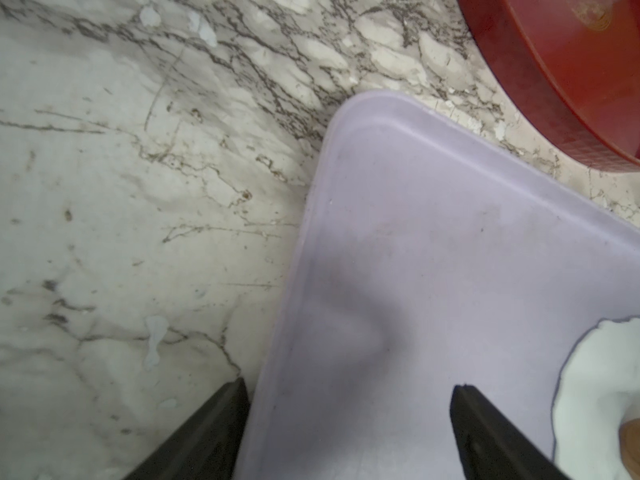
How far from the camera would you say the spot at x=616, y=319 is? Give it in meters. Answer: 0.15 m
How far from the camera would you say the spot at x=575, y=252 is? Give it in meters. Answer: 0.15 m
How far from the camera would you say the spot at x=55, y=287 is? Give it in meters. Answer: 0.09 m
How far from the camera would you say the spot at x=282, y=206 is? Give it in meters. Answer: 0.11 m
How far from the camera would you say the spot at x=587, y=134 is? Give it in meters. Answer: 0.14 m
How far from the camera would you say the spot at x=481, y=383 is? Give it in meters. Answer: 0.12 m
